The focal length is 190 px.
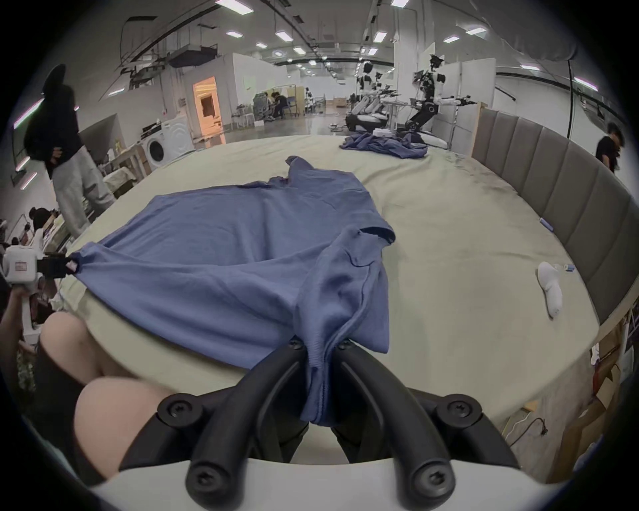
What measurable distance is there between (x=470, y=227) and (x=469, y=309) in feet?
0.69

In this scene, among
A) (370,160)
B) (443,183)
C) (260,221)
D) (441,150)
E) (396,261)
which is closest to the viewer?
(396,261)

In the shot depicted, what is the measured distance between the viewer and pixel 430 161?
1.994ft

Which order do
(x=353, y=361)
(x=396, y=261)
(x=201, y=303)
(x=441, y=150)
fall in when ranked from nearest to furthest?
(x=353, y=361) → (x=201, y=303) → (x=396, y=261) → (x=441, y=150)

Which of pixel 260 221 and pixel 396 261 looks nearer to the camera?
pixel 396 261

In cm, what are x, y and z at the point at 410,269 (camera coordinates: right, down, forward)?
(12.4, 1.8, 23.9)

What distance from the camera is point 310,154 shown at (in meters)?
0.61

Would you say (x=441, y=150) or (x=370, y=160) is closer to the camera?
(x=370, y=160)

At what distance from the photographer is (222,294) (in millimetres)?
158

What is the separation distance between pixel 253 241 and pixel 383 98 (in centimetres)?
413.9

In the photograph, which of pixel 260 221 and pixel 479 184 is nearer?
pixel 260 221

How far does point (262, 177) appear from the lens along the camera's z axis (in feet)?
1.53

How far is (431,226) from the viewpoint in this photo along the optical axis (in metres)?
0.31

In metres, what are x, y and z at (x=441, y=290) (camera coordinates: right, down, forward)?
(0.160, 0.045, 0.212)

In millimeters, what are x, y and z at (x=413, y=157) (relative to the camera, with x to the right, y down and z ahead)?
(366, -383, 615)

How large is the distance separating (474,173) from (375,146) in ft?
1.45

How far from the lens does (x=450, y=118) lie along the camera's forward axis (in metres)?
2.25

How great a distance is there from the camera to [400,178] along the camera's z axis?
1.486 feet

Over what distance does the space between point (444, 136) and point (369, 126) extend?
59.26 inches

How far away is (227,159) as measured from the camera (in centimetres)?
66.5

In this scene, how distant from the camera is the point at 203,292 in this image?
0.517 feet

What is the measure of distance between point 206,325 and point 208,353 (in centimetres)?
2.8

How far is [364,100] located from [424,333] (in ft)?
14.11
